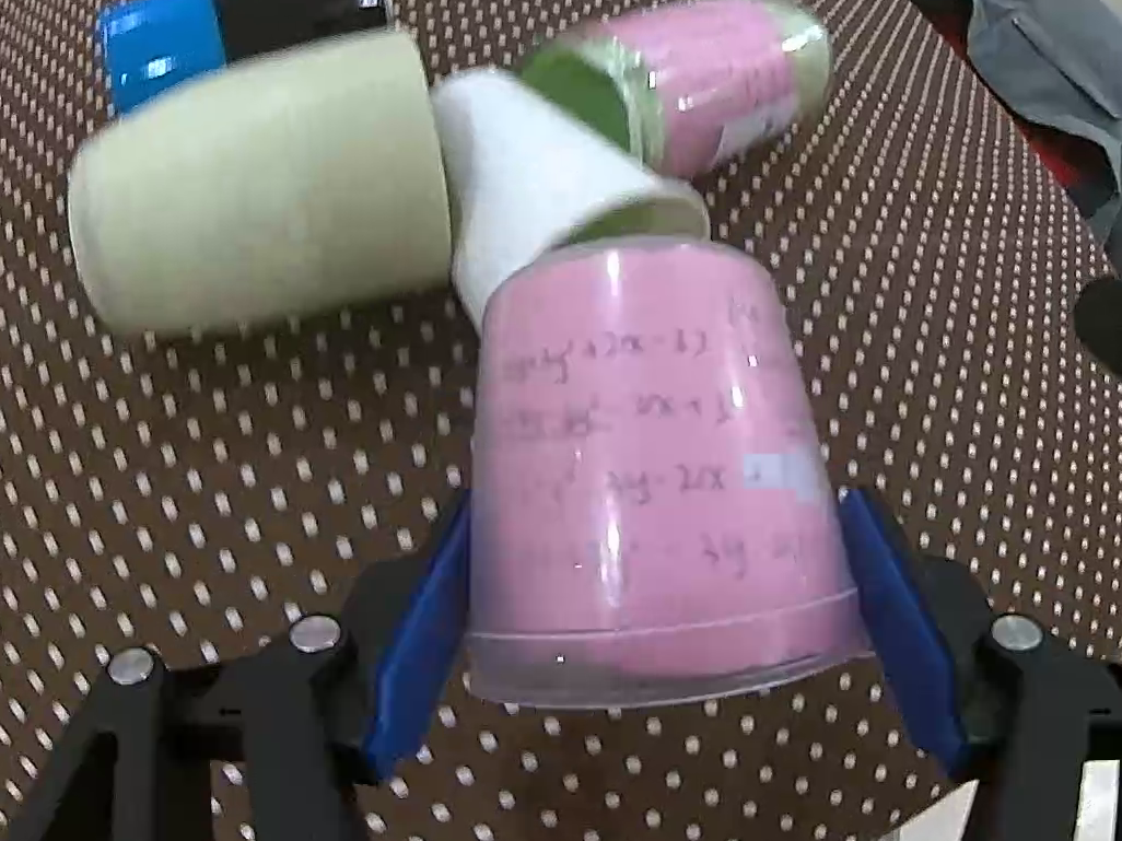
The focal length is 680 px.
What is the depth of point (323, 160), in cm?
14.6
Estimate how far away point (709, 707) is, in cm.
16.4
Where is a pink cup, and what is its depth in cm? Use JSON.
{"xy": [658, 551], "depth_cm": 8.2}
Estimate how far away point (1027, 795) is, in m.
0.05
